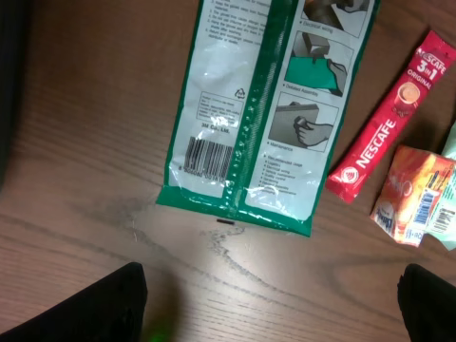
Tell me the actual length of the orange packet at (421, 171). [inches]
2.8 inches
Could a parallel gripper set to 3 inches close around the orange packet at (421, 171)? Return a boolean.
true
